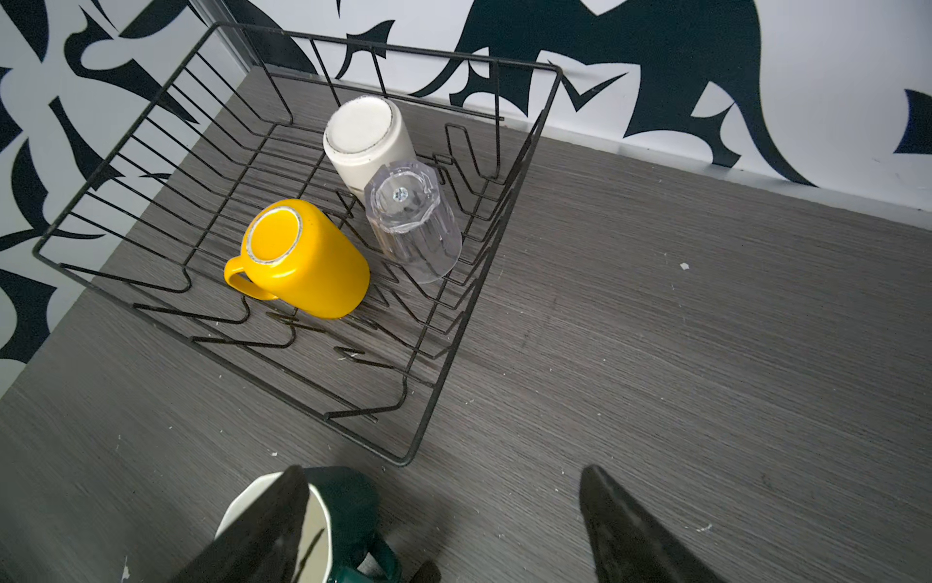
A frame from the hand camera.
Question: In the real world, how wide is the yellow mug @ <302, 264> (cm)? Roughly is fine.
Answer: 7 centimeters

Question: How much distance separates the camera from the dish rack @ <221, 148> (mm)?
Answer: 510 millimeters

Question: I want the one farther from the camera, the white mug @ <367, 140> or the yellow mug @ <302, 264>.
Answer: the white mug

